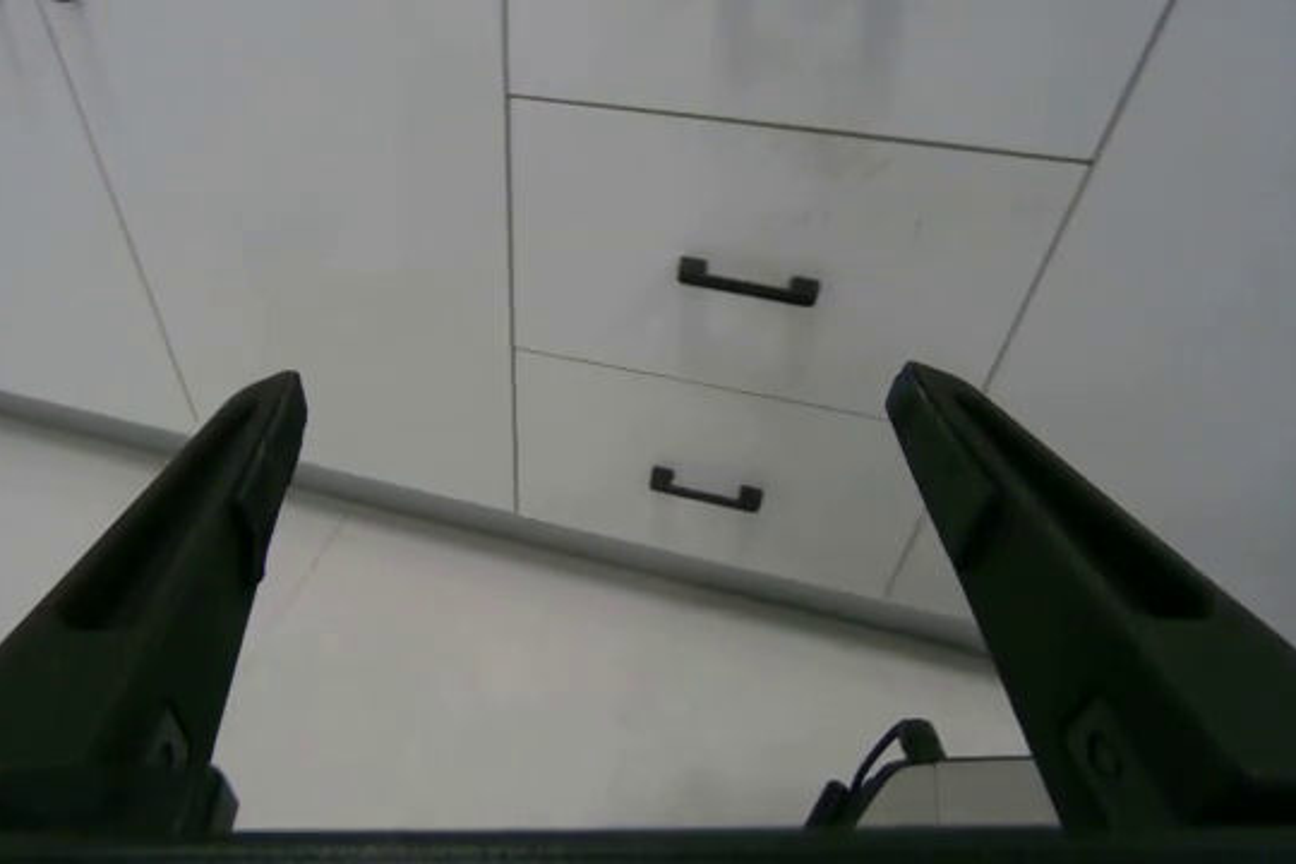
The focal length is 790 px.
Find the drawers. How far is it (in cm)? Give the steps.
Position in the image: (790, 265)
Edge pixels: (515, 236), (1021, 296)
Size in the image = √((1021 - 515)² + (296 - 236)²) = 510 px
Physical size ≈ 36.2 cm
Distance = focal length × physical size / size in the image = 790 × 36.2 / 510 = 56.1 cm
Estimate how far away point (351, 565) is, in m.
0.875
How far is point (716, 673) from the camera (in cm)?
79.0
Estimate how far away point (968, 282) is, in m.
0.533
